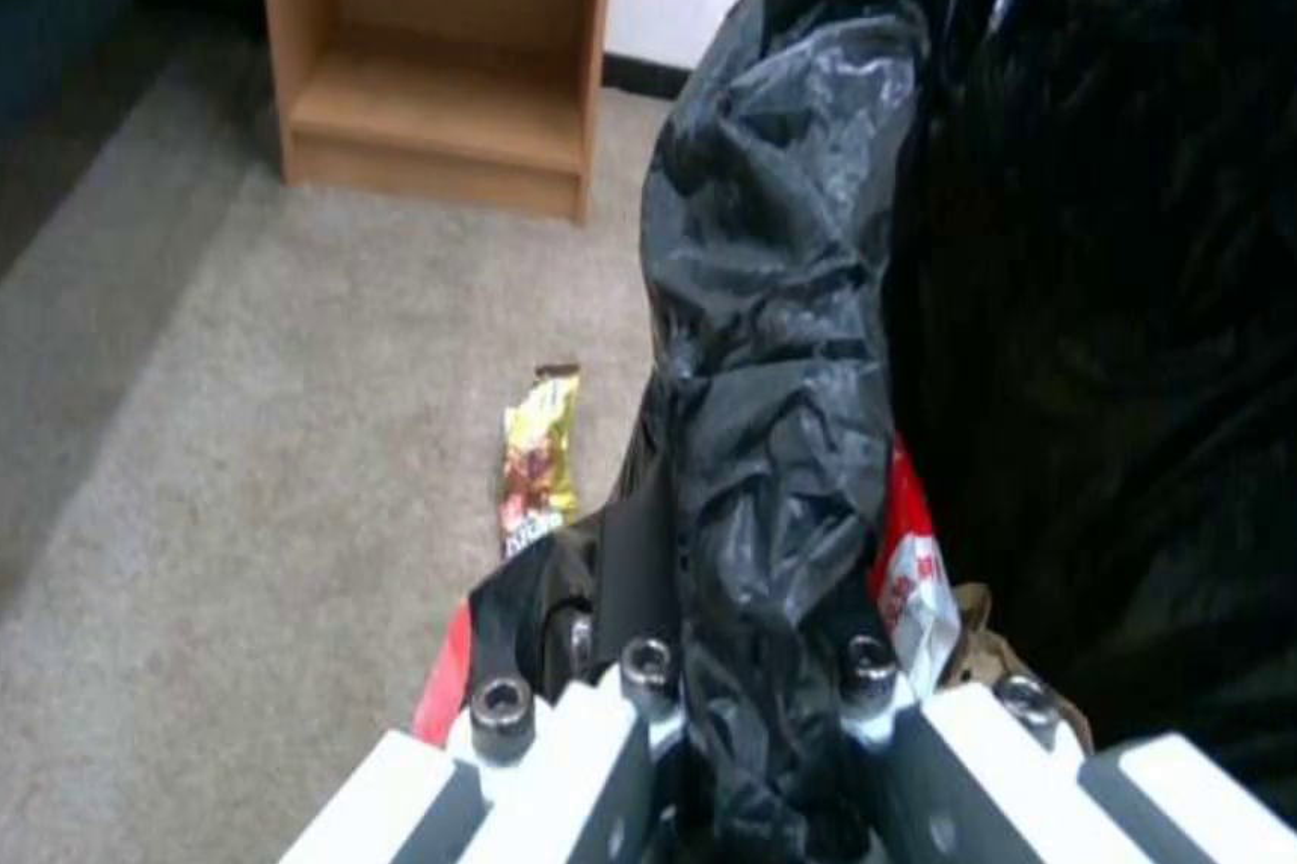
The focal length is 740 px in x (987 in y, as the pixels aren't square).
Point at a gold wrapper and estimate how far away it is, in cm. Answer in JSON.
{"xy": [541, 461], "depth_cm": 70.1}
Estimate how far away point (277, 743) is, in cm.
51.5
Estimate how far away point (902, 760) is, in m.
0.090
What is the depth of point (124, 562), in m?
0.573
